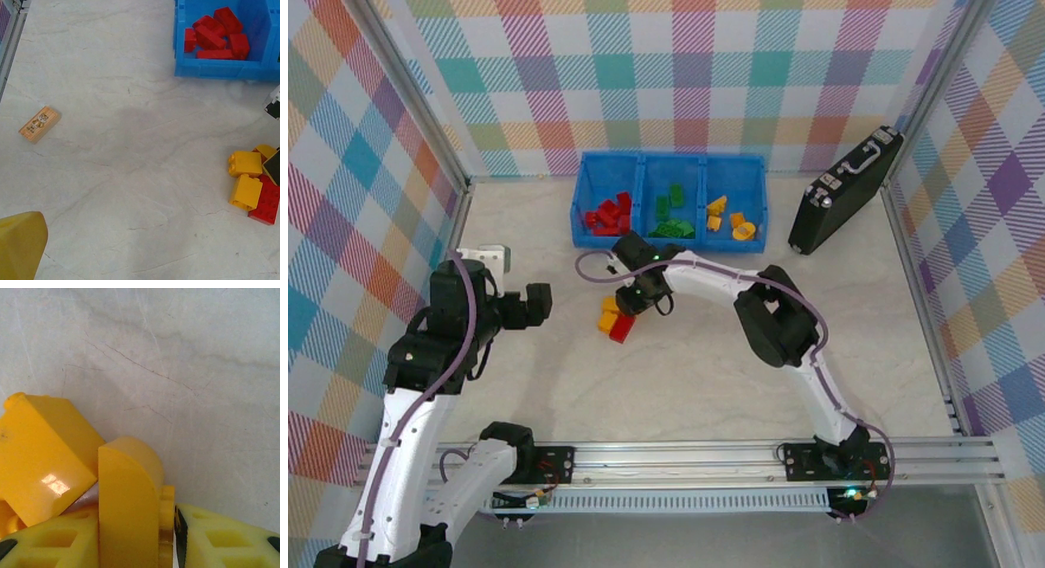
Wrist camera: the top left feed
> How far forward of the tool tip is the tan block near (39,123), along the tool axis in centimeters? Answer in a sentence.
Depth-wise, along the approach, the tan block near (39,123) lies in front of the fingers by 28.8 cm.
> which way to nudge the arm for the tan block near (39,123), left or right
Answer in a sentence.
The side of the gripper that the tan block near (39,123) is on is the left.
